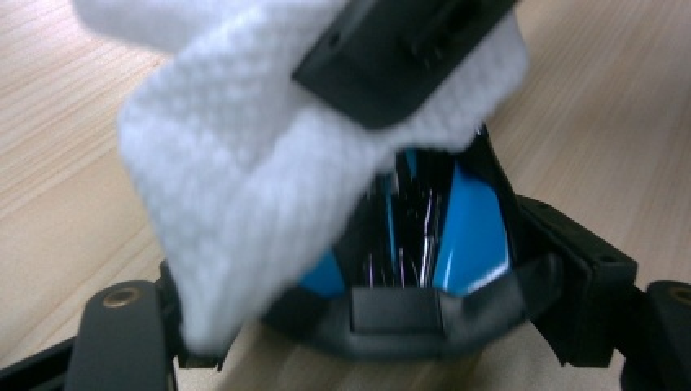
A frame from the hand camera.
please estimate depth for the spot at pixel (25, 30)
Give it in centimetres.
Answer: 15.9 centimeters
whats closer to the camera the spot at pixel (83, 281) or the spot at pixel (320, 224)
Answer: The spot at pixel (320, 224)
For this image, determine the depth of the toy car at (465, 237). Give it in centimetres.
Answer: 7.8 centimeters
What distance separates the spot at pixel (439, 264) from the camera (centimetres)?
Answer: 7.1 centimeters
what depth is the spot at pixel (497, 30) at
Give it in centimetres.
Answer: 7.3 centimeters
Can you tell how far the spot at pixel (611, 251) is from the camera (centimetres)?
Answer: 6.4 centimeters
